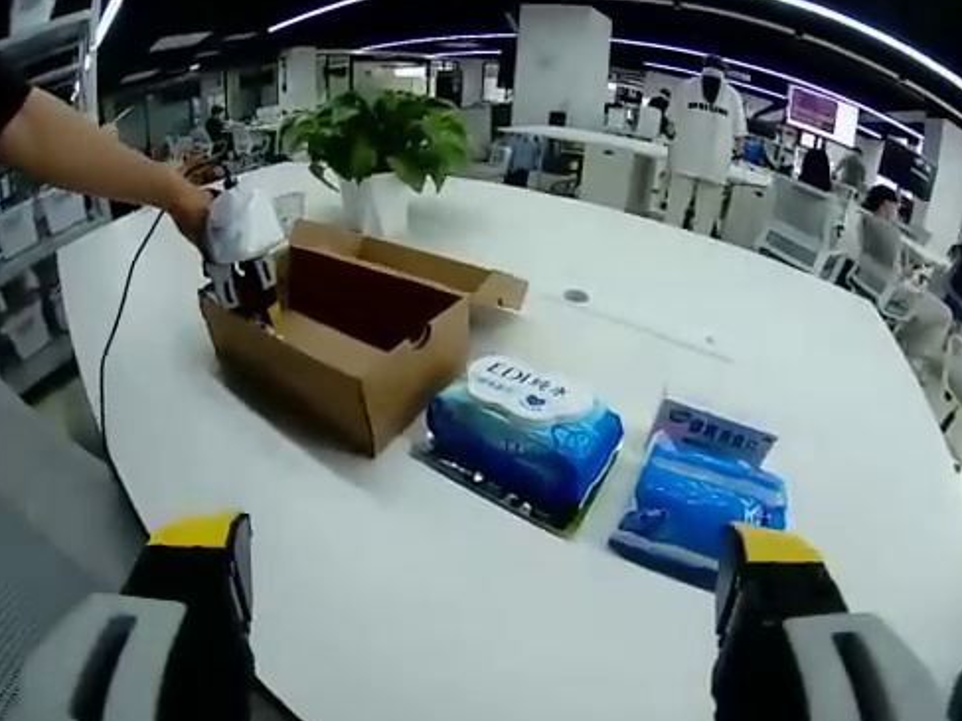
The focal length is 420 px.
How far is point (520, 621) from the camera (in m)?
0.23
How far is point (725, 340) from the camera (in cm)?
53.6
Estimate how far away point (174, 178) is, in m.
0.32
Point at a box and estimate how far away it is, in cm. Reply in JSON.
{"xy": [372, 336], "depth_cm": 49.4}
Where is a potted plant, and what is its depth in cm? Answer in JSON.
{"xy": [390, 143], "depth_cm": 71.0}
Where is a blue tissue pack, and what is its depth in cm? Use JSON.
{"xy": [526, 435], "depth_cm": 29.7}
